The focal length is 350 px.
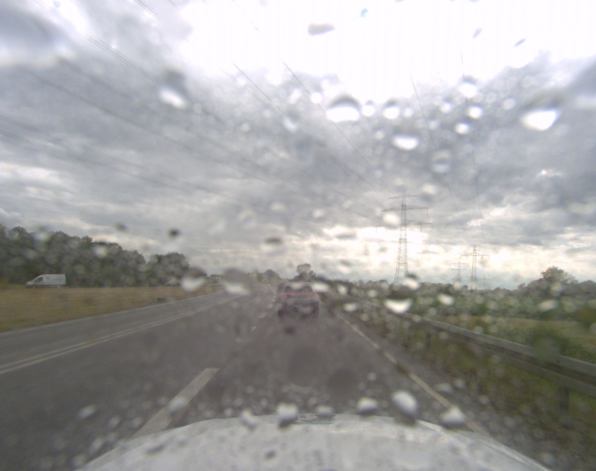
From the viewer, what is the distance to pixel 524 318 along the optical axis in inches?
1522

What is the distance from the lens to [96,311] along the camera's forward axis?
20.6 metres

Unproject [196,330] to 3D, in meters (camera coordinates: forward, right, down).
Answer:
(11.09, -3.25, 3.04)

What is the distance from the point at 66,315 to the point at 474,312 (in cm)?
4701

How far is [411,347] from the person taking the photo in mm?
7869

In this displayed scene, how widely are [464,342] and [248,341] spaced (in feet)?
17.5

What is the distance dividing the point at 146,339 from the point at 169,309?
39.3 feet

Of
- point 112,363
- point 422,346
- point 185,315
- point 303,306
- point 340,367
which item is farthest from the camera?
point 185,315

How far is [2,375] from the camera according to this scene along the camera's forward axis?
5968mm

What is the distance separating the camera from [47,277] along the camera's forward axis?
5854 cm

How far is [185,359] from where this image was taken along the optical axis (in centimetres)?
692

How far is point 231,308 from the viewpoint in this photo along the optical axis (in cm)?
2034

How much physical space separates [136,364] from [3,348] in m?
4.76

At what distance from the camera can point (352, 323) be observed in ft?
40.6

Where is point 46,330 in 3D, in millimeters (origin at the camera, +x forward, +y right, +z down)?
(12100, -8773, 3279)

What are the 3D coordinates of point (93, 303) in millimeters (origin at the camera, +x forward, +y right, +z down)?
(26319, -15443, 5140)

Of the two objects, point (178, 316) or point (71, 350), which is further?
point (178, 316)

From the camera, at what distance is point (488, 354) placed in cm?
488

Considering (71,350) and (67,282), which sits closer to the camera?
(71,350)

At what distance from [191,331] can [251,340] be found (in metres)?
2.89

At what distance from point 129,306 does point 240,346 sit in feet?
63.9

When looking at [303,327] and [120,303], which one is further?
[120,303]

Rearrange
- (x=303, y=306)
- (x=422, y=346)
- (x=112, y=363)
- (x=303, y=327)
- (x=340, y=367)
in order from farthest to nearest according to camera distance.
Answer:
(x=303, y=306), (x=303, y=327), (x=422, y=346), (x=112, y=363), (x=340, y=367)
